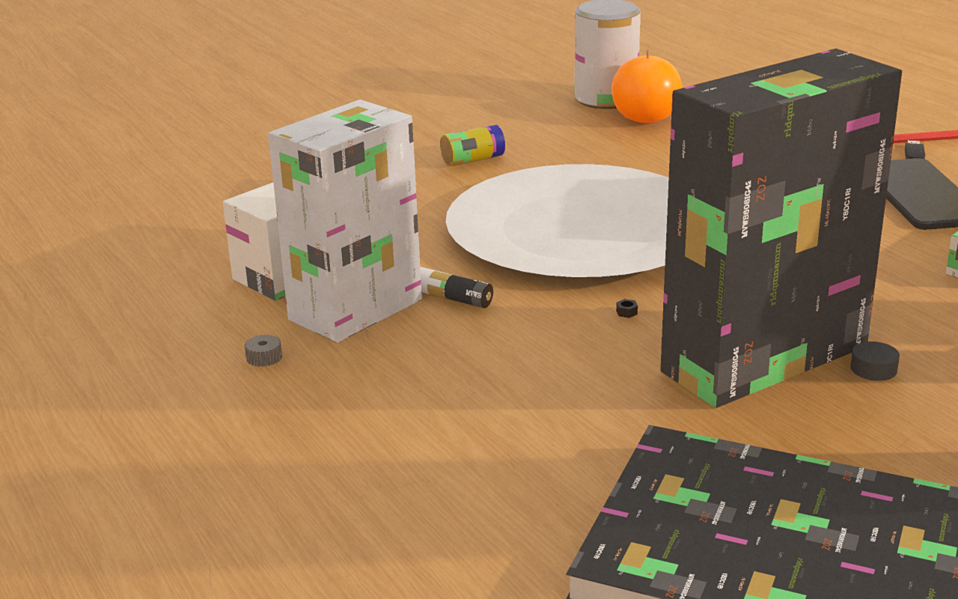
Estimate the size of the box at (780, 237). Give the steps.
Actual span ≈ 23.7 cm
Endpoints: (774, 384), (788, 60)
Apparent span = √((788 - 774)² + (384 - 60)²) = 324 px
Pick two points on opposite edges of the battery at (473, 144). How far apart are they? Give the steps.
Actual span ≈ 6.8 cm
Endpoints: (441, 151), (504, 138)
Apparent span = √((504 - 441)² + (151 - 138)²) = 64 px
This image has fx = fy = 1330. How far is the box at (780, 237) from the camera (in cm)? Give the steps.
Depth = focal length · actual span / apparent span = 1330 · 23.7 / 324 = 97.3 cm
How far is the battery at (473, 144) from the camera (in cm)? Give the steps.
Depth = focal length · actual span / apparent span = 1330 · 6.8 / 64 = 141.3 cm
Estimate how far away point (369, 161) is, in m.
1.032
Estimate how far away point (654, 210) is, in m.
1.266
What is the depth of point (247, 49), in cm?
177.4
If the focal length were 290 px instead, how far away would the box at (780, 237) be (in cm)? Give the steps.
Depth = focal length · actual span / apparent span = 290 · 23.7 / 324 = 21.2 cm
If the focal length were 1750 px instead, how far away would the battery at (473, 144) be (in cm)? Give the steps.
Depth = focal length · actual span / apparent span = 1750 · 6.8 / 64 = 185.9 cm
